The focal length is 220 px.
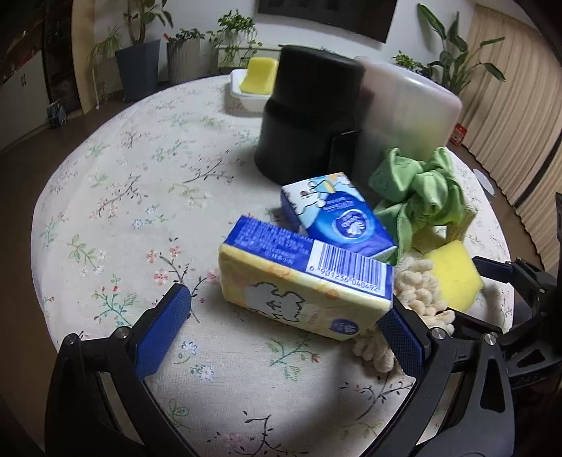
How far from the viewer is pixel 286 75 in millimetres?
129

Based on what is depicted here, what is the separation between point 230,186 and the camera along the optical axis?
6.98 inches

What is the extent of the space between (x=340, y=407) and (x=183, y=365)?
0.293 feet

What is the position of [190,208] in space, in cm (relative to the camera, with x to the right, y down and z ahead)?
(-6.8, -1.3, 15.7)

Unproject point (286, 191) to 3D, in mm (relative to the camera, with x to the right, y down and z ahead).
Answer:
(5, -23, 150)

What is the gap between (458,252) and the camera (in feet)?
0.442

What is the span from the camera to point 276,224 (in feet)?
0.522

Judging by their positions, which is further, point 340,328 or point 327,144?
point 327,144

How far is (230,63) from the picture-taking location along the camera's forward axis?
1.335 metres

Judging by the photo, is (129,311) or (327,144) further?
(327,144)

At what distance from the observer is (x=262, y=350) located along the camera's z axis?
10.4 cm

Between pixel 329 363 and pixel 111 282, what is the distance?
146 mm

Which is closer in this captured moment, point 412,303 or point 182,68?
point 412,303

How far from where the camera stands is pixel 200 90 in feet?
1.071

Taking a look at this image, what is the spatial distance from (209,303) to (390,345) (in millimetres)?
100

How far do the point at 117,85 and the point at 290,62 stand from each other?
2409 millimetres

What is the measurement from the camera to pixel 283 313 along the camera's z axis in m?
0.100

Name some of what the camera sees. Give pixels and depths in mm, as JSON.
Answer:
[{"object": "white dish", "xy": [245, 97], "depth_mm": 247}, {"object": "cream chenille cloth", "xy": [418, 292], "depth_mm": 91}, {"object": "black cylindrical bin", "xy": [309, 113], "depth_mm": 140}, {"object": "blue tissue pack", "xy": [337, 216], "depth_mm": 134}, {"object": "green cloth", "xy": [418, 193], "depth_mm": 138}, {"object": "yellow sponge", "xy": [453, 274], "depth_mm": 120}]
